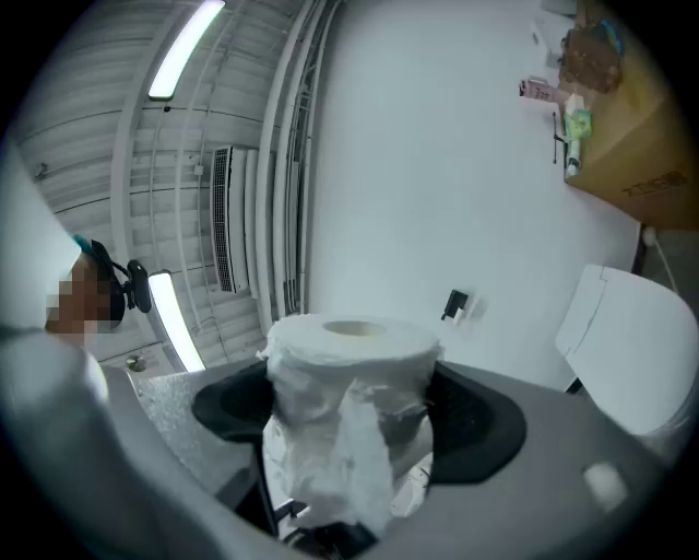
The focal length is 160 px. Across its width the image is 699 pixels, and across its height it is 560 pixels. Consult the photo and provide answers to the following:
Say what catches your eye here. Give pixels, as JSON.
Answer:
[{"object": "white toilet paper roll", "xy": [352, 373]}]

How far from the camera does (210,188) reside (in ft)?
3.563

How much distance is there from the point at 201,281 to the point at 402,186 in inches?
82.37

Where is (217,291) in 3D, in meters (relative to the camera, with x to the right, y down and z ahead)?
(-1.512, 0.132, 1.566)

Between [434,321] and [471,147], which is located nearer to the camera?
[471,147]

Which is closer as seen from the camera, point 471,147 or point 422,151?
point 471,147

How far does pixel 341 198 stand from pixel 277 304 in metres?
1.359

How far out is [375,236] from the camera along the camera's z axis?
1.288 meters

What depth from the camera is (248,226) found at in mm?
1400

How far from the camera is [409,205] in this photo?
1.057m

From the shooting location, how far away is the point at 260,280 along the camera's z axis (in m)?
1.588

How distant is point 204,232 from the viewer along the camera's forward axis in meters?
1.286

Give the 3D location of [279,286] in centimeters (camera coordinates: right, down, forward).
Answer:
(-81.9, 7.0, 177.1)

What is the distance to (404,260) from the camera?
116.9 cm

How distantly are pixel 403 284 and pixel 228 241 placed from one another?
5.206 ft

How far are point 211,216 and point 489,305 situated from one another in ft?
7.459

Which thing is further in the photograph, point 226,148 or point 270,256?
point 270,256

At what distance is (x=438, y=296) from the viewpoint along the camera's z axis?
1053 mm
